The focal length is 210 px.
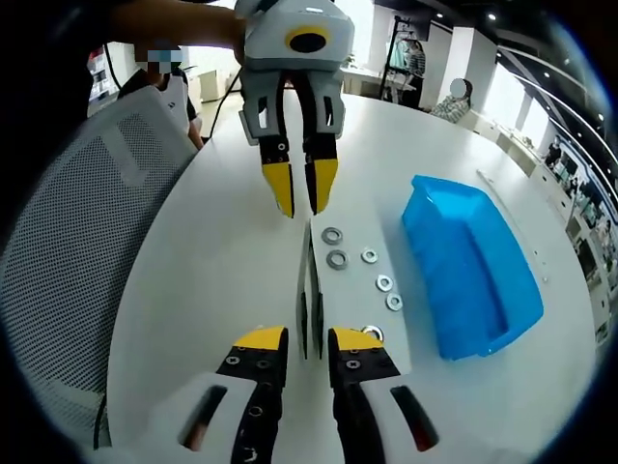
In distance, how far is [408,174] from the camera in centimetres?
27.1

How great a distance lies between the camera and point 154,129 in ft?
0.648

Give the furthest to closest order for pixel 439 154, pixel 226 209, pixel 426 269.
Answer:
pixel 439 154 > pixel 226 209 > pixel 426 269

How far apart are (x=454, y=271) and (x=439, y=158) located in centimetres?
32.8

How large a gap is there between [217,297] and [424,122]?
0.702 meters

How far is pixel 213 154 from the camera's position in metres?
0.273

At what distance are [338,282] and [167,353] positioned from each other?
146mm

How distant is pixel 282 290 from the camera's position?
5.86 inches

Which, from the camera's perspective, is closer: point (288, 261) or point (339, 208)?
point (288, 261)

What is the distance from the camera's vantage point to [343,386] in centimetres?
5.7

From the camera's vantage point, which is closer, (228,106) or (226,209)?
(226,209)

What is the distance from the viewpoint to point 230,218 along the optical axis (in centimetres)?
19.0

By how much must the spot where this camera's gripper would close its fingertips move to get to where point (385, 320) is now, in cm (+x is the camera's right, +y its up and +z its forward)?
(5.3, -0.2, 1.2)

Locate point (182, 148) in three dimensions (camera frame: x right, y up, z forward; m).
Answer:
(-0.200, 0.138, 0.254)

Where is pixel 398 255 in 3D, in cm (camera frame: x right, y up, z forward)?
(8.1, -1.8, 17.6)

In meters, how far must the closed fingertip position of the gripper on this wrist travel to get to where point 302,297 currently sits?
0.029

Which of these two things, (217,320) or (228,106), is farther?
(228,106)

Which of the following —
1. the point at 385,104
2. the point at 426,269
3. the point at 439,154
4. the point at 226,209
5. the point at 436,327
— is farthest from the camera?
the point at 385,104

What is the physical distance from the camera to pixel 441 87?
8.394 ft

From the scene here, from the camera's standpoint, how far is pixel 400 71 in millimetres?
1192

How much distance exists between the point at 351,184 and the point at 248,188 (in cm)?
12.1

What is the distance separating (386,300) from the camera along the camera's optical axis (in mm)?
147

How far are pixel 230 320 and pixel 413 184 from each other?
194 millimetres

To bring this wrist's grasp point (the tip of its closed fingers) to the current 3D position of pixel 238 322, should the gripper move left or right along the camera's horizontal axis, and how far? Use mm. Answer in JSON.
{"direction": "left", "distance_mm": 55}

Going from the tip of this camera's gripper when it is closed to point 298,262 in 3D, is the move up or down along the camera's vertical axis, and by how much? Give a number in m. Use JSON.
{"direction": "up", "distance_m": 0.040}

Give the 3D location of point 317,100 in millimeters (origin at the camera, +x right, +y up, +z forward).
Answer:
(6, 108, 136)

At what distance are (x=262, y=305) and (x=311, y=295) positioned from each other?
37 mm
